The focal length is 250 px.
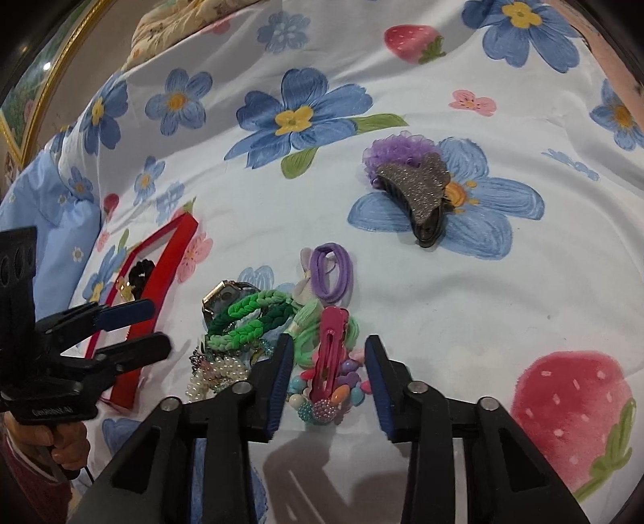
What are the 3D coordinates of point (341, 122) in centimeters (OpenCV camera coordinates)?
(2.2, -24.3, 33.6)

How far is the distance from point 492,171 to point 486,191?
0.124 feet

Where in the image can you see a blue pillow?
(44, 206)

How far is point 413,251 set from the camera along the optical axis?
17.3cm

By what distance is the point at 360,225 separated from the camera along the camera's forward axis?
0.679ft

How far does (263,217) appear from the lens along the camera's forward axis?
267 mm

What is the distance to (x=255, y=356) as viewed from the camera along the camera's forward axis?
0.171 m

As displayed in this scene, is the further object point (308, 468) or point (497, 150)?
point (497, 150)

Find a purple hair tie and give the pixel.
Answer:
[332,272]

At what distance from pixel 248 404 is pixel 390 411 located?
0.048m

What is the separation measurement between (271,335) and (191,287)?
141mm

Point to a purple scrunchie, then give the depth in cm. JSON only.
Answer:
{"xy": [397, 149], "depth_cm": 21.5}

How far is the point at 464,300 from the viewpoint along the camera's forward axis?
0.459 feet

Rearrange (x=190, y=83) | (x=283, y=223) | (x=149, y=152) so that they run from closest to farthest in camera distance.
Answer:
(x=283, y=223) < (x=190, y=83) < (x=149, y=152)

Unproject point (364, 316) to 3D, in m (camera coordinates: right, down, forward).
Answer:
(0.025, 0.026, 0.160)

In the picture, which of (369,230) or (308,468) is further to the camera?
(369,230)

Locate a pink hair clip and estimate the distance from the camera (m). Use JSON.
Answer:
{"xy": [332, 351], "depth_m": 0.142}

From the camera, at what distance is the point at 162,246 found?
14.07 inches

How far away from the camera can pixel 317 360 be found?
144mm

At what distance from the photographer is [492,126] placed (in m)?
0.237

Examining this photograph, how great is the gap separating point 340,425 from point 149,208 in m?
0.609

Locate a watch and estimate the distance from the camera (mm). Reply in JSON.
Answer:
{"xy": [223, 296], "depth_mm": 205}
